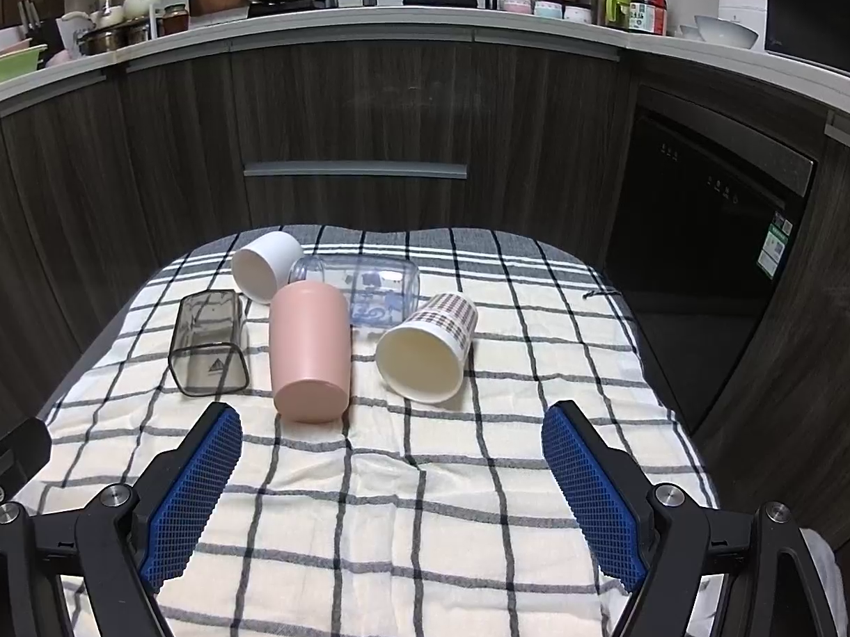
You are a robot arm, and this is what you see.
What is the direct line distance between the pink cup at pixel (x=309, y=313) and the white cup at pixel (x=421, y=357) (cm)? 9.8 cm
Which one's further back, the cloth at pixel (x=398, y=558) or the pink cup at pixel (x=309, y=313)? the pink cup
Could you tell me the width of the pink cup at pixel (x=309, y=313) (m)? 0.066 m
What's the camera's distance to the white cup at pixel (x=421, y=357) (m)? 0.334 m
